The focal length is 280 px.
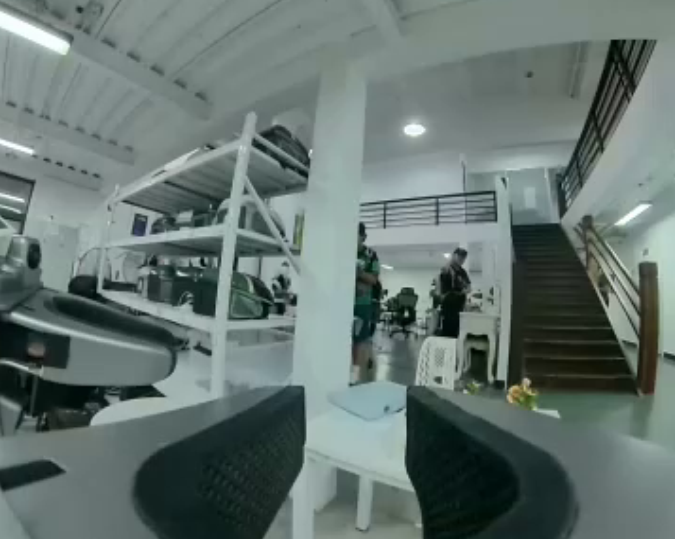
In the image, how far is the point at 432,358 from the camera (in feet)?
2.81

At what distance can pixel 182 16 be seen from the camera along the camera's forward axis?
1.37 meters

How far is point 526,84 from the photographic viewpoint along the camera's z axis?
491.3 cm

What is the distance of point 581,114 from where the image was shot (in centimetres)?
494.2

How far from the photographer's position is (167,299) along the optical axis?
5.590ft

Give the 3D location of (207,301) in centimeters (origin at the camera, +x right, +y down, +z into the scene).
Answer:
(-64.7, 16.5, 135.8)

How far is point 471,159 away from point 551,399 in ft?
22.55

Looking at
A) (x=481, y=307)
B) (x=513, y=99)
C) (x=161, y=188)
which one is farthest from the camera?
(x=513, y=99)

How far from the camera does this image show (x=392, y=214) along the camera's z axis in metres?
7.77

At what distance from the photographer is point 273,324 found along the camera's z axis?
147.5 cm

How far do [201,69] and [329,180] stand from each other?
5.411 feet

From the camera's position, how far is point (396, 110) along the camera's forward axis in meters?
6.41

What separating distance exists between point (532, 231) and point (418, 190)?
323.0 centimetres

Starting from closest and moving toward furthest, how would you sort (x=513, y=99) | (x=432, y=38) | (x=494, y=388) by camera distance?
(x=432, y=38), (x=494, y=388), (x=513, y=99)

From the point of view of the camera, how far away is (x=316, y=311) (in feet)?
4.77

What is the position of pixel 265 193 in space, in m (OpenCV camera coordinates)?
(-0.511, -0.531, 1.946)

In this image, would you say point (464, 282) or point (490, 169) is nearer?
point (464, 282)

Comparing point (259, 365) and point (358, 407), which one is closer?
point (358, 407)

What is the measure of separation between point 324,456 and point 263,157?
1.33 m

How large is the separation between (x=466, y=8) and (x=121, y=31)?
2.40m

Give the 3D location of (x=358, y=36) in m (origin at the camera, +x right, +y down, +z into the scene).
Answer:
(0.126, -1.547, 1.555)

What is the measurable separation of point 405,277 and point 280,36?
674.9cm

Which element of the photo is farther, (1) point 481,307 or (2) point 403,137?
(2) point 403,137
